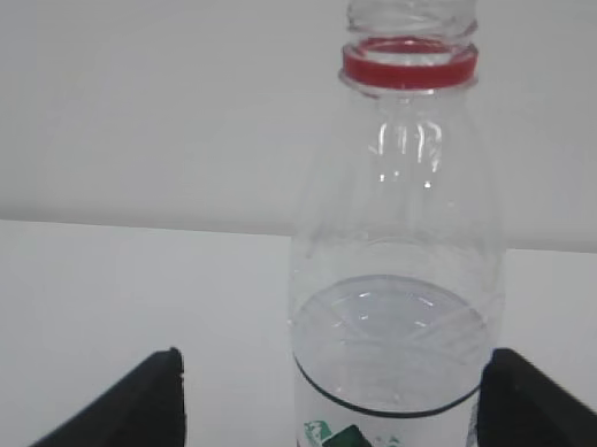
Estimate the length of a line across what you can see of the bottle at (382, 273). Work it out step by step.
Physical size ≈ 15.4 cm
Endpoints: (290, 273), (500, 273)
Apparent size = 500 - 290 = 210 px
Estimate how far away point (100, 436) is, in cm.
8.3
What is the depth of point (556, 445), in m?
0.09
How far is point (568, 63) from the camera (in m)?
0.37
